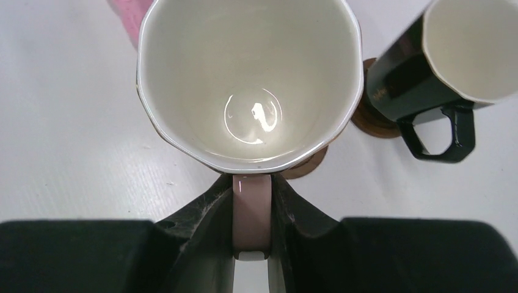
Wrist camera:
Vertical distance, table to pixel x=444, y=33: 12 cm
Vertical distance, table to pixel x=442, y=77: 12 cm
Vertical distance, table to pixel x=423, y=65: 11 cm
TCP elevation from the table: 11 cm
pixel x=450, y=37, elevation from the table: 12 cm
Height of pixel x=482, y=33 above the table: 12 cm
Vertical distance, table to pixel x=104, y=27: 0 cm
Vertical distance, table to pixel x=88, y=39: 0 cm
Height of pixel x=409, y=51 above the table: 10 cm
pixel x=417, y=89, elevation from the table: 9 cm
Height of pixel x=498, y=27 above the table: 12 cm
